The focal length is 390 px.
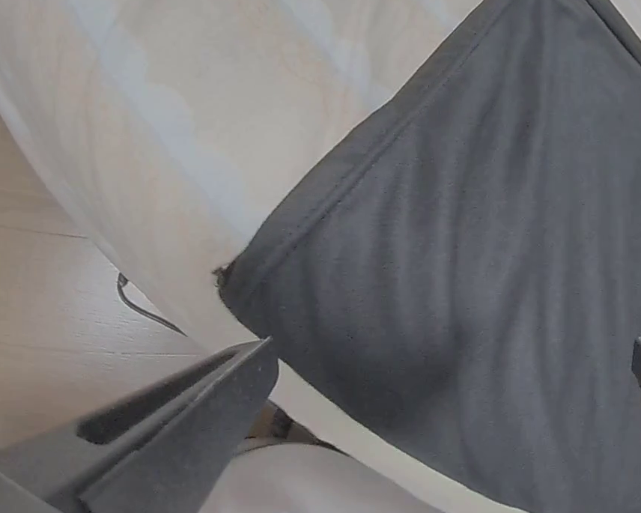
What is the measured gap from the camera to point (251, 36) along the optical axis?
14.5cm

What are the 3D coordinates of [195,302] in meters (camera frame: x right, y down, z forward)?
(-0.052, 0.019, 0.167)

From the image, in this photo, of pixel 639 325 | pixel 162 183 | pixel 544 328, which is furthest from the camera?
pixel 639 325

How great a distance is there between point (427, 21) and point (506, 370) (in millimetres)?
182

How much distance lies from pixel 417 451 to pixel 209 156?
14.4cm

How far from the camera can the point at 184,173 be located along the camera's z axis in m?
0.142

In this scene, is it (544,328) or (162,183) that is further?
(544,328)

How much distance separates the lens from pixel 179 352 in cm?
54.3

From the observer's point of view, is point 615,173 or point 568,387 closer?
point 568,387

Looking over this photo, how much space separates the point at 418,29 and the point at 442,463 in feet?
0.694

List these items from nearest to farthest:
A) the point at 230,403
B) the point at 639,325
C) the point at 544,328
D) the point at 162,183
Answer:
the point at 230,403, the point at 162,183, the point at 544,328, the point at 639,325

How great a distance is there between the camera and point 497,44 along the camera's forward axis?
6.89 inches

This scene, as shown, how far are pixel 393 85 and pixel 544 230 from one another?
4.30 inches

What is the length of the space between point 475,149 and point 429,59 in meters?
0.053

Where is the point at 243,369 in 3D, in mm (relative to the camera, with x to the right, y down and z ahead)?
(-19, 27, 96)

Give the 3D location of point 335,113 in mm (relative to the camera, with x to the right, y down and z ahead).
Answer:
(5, -59, 156)

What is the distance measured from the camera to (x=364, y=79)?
0.527 feet

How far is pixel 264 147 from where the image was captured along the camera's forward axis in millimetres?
148

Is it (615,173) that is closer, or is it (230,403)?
(230,403)

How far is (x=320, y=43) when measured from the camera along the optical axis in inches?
6.09

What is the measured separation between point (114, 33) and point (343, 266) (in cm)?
12.4

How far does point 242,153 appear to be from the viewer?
0.145m

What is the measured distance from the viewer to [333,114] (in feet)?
0.510
